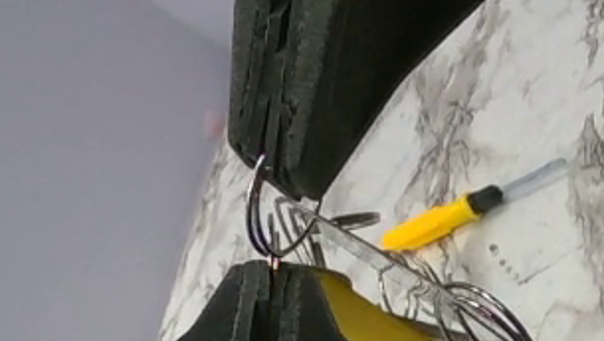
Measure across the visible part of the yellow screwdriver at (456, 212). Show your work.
Real size ~ 13.8 cm
Edges: (384, 249), (565, 159)
Apparent size = sqrt((565 - 384)**2 + (249 - 159)**2) = 202 px
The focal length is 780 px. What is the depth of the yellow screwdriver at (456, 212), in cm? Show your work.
Distance from the camera = focal length * real size / apparent size = 780 * 13.8 / 202 = 53.3 cm
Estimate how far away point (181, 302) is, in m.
0.792
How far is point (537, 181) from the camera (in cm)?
47.7
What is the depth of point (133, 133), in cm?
86.7
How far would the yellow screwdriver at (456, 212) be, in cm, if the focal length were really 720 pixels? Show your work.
Distance from the camera = focal length * real size / apparent size = 720 * 13.8 / 202 = 49.2 cm
